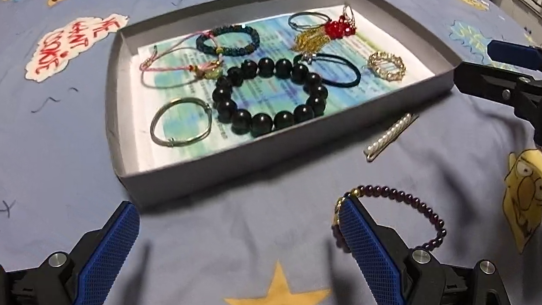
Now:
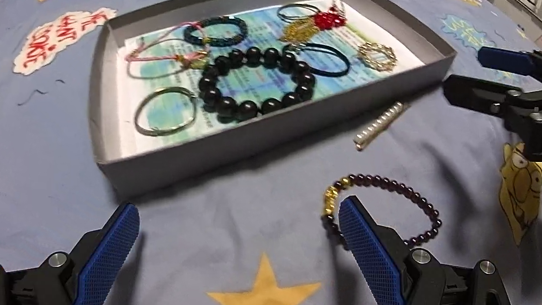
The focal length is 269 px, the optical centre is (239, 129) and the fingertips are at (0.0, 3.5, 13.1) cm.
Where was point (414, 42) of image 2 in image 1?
[422, 51]
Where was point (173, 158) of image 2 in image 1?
[190, 170]
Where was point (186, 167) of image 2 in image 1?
[202, 178]
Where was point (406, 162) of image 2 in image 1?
[413, 172]
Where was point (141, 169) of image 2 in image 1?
[160, 181]
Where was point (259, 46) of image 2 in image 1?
[271, 56]
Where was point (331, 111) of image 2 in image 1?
[343, 124]
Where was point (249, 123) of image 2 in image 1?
[264, 138]
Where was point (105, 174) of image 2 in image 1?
[124, 185]
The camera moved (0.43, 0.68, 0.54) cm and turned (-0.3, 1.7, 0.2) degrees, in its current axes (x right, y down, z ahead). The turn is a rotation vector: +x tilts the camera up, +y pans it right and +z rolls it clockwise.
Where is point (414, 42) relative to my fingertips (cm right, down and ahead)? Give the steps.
In image 1: (422, 51)
Lens distortion: too large to triangulate
Depth ≈ 22.4 cm
Right of the camera ≈ 18.0 cm
Down from the camera ≈ -8.9 cm
From the fingertips = (right, down, depth) - fingertips = (18.0, -8.9, 22.4) - (0.0, 3.5, 13.1) = (18.0, -12.4, 9.3) cm
Between the fingers? no
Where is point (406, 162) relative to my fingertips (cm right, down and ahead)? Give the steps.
In image 1: (413, 172)
Lens distortion: too large to triangulate
Depth ≈ 14.8 cm
Right of the camera ≈ 10.8 cm
Down from the camera ≈ 2.1 cm
From the fingertips = (right, down, depth) - fingertips = (10.8, 2.1, 14.8) - (0.0, 3.5, 13.1) = (10.8, -1.4, 1.7) cm
Between the fingers? no
